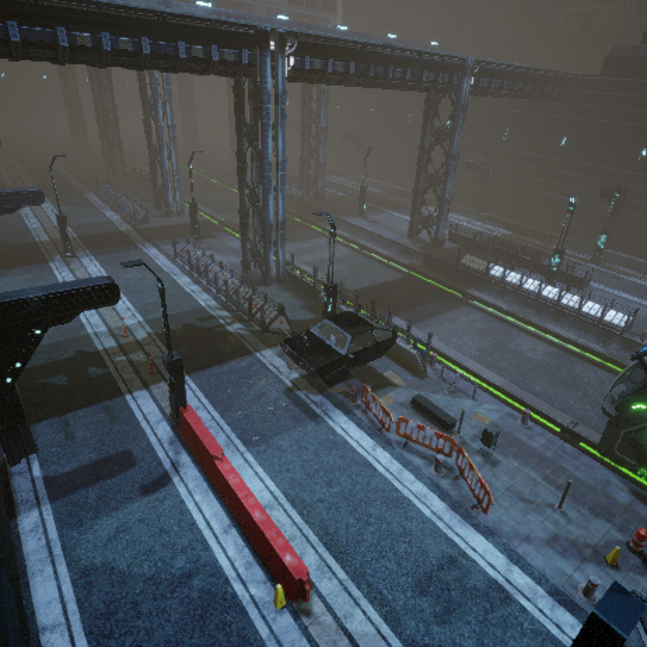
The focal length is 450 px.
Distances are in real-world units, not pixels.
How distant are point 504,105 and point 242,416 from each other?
37.0 metres

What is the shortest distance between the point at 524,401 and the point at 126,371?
15.4 m

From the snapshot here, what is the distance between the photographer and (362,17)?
67.0 metres

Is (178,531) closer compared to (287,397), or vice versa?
(178,531)

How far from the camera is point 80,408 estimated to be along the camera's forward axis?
15.7m

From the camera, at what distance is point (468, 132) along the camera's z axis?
42123 millimetres

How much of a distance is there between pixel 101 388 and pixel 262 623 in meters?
10.4

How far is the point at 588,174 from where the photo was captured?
34.0 metres

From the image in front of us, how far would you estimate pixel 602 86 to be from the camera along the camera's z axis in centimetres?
3168

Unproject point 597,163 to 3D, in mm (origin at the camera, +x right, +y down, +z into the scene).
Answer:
(21537, -12575, 33468)

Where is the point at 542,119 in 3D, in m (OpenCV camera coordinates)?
(18.36, -16.99, 35.89)

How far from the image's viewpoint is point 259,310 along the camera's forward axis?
21.3 metres

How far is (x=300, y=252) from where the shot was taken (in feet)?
109

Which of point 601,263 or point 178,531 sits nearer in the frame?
point 178,531

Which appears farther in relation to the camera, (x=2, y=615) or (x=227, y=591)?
(x=227, y=591)

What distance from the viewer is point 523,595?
33.5 ft

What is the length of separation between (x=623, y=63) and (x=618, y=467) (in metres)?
30.9

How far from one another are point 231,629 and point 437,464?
6.87m

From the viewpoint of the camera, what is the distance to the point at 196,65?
1854 cm

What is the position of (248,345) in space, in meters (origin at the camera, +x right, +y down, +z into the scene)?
(-3.13, 0.92, 19.55)

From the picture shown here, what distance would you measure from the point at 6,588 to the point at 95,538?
14.1ft

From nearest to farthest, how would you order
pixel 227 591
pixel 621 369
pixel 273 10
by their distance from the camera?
pixel 227 591, pixel 621 369, pixel 273 10

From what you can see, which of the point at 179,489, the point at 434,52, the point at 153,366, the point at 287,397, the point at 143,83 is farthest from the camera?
the point at 143,83
